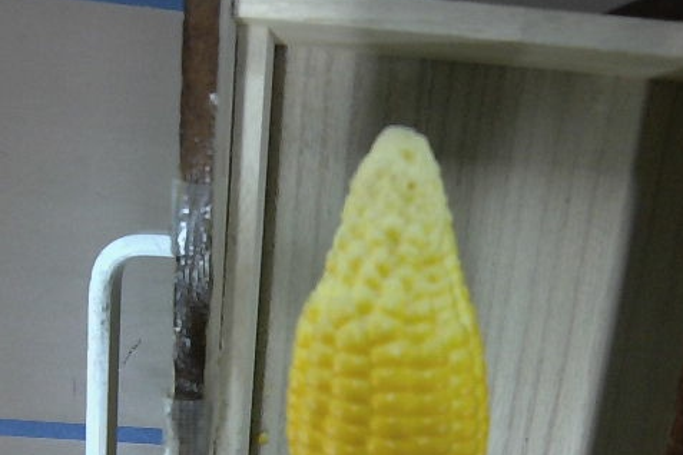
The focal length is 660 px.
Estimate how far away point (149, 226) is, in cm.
35.9
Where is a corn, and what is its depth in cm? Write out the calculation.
Location: (387, 395)
Endpoints: (289, 374), (484, 374)
Size in pixels = 484 - 289 = 195 px
Physical size ≈ 3.6 cm
Distance = focal length * physical size / size in pixels = 660 * 3.6 / 195 = 12.2 cm
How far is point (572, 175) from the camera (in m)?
0.25
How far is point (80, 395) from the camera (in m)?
0.37
